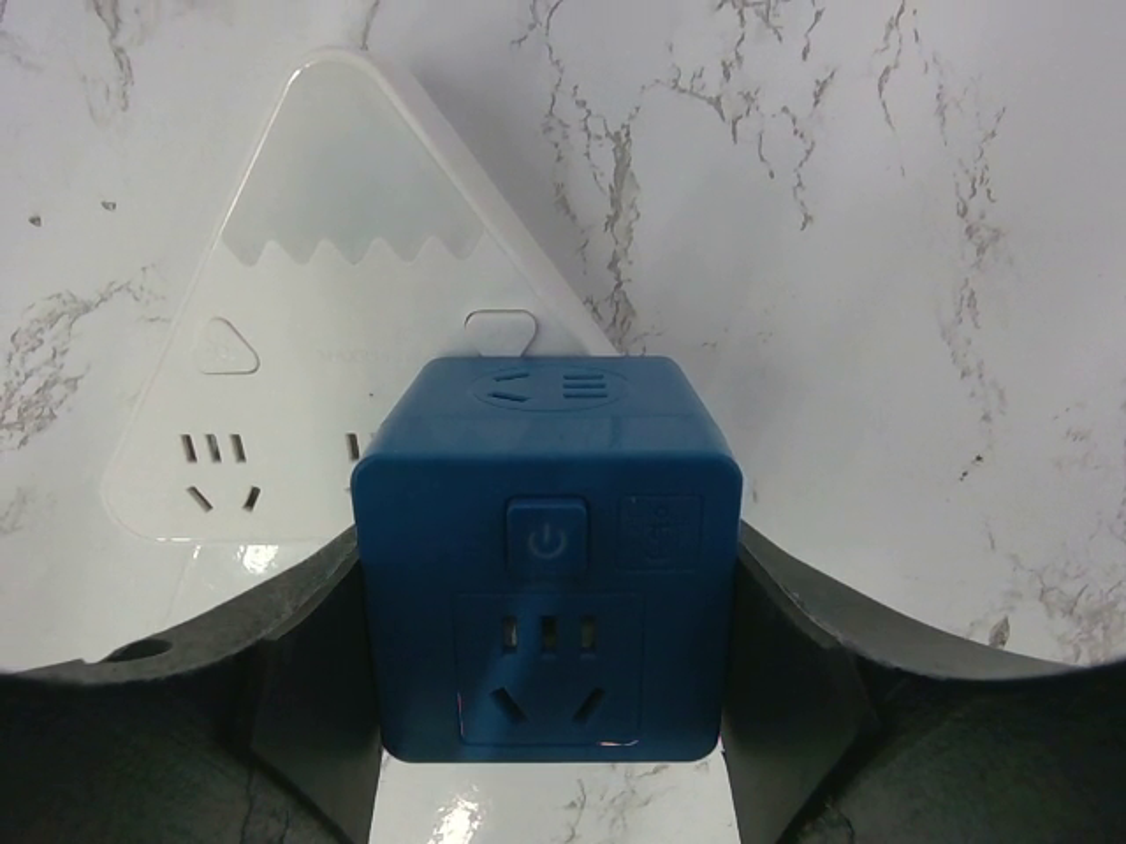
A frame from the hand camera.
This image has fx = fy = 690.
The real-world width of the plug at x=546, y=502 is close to 59 millimeters.
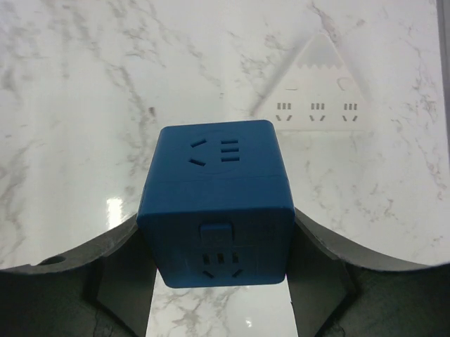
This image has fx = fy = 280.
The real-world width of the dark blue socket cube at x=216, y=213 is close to 56 millimeters.
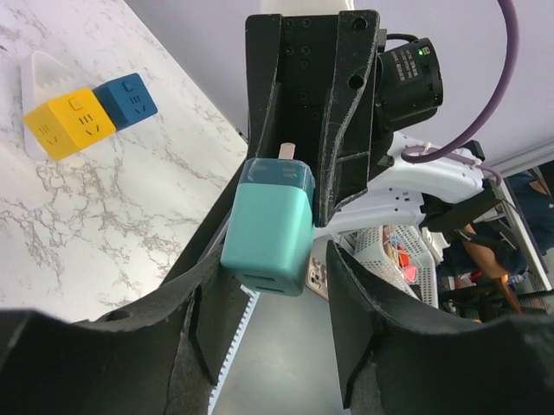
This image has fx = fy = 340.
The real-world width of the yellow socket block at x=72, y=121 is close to 80 millimeters.
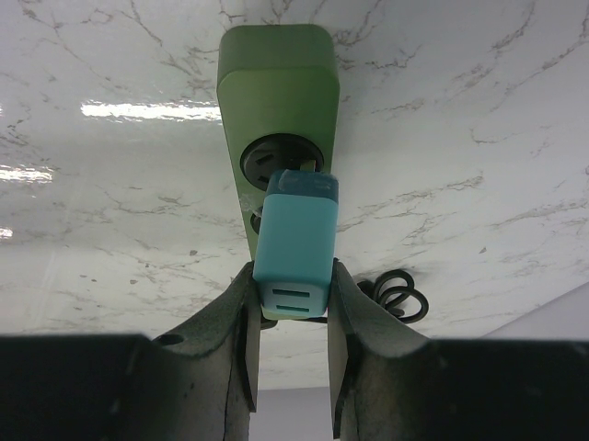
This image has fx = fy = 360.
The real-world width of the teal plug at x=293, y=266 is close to 25 millimeters.
